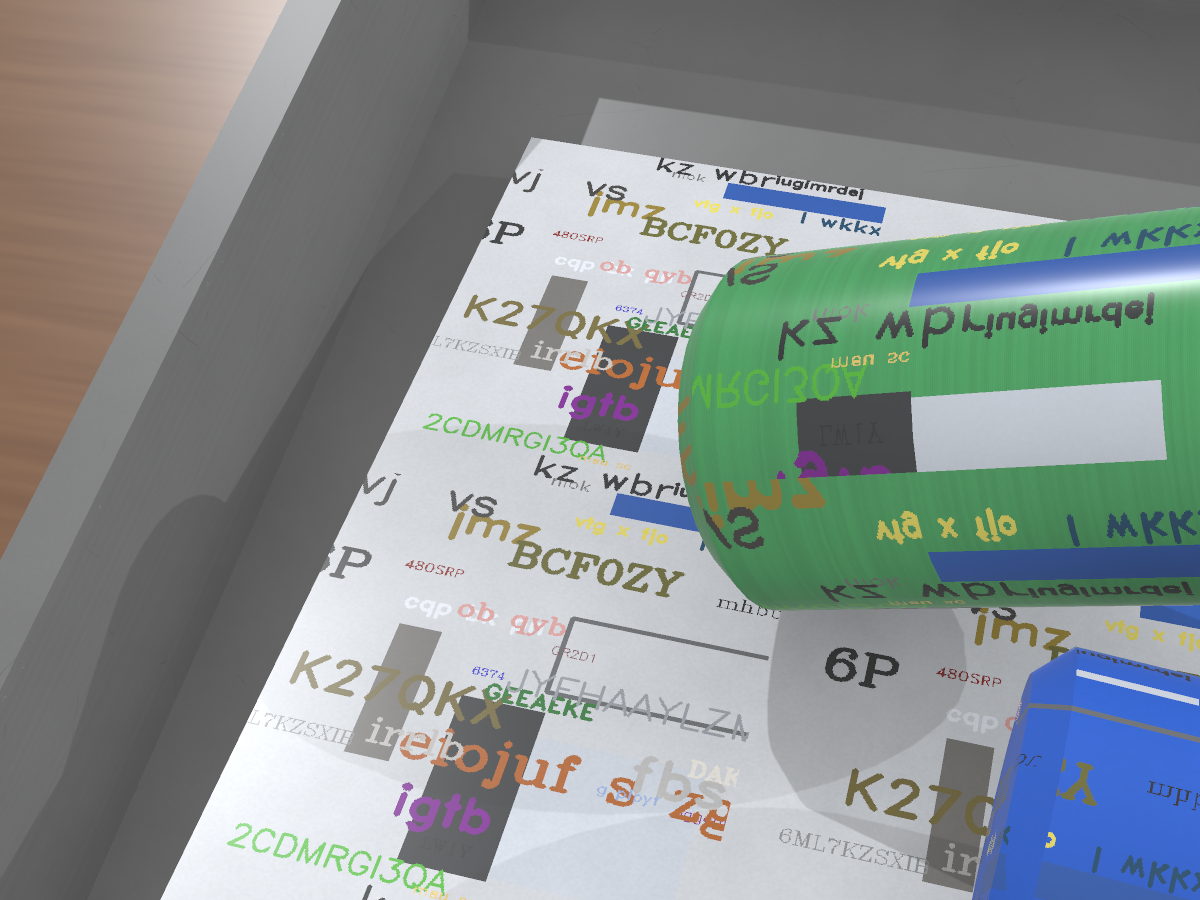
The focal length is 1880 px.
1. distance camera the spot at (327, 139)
about 18.4 inches
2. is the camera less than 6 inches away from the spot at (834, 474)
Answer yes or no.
no
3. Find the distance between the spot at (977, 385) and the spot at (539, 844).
about 4.7 inches
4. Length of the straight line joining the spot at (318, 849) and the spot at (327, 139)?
about 7.5 inches
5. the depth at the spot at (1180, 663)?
about 15.1 inches
